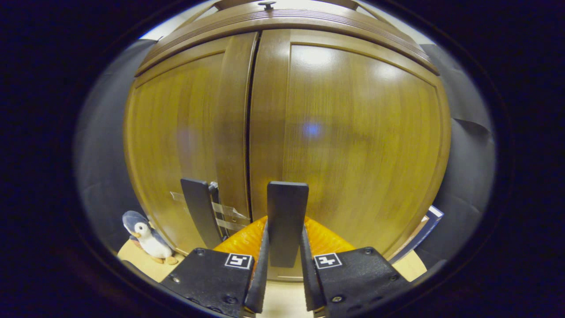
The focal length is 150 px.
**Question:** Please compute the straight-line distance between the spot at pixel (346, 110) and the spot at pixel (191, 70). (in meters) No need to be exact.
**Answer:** Around 0.18 meters.

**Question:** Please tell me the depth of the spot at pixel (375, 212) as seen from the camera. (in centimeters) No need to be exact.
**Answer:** Around 14 centimeters.

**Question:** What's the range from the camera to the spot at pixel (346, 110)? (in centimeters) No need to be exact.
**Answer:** Around 11 centimeters.

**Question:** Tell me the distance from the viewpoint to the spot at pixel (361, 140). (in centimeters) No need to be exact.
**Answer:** Around 12 centimeters.

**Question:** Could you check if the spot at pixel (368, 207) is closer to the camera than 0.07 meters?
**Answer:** No.

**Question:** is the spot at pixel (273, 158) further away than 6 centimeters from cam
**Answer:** Yes.

